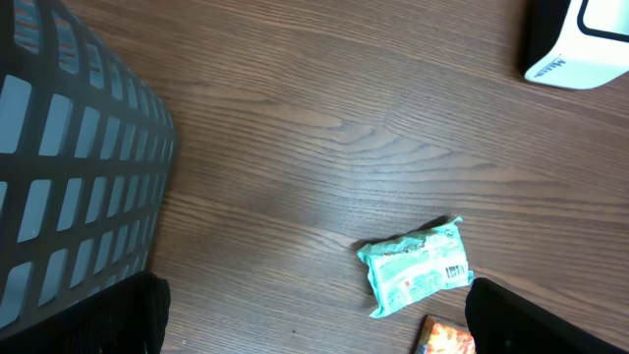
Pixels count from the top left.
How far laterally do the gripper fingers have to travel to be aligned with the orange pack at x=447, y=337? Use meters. 0.140 right
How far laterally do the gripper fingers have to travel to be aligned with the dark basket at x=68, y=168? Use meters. 0.116 left
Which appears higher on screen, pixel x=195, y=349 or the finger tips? the finger tips
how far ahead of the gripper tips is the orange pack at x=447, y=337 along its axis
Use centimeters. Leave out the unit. 15.6
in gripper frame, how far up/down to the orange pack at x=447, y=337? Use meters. 0.227 down
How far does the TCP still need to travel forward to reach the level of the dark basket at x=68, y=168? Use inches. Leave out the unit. 2.5
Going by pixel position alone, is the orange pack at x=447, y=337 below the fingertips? yes
